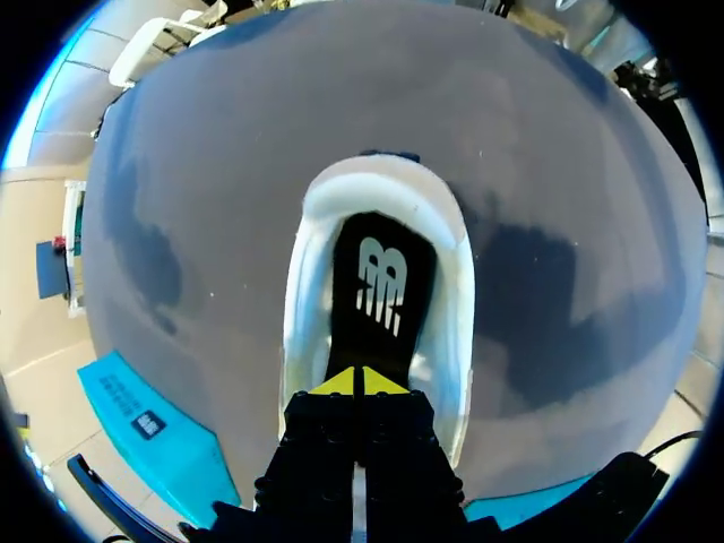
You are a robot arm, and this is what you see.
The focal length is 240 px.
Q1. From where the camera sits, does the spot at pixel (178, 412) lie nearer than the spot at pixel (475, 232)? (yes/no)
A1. No

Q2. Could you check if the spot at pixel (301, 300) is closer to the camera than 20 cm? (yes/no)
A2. Yes

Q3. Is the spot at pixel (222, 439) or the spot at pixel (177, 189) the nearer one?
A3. The spot at pixel (177, 189)

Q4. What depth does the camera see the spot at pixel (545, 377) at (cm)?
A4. 16.7 cm

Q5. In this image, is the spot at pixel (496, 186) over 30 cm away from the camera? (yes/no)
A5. No

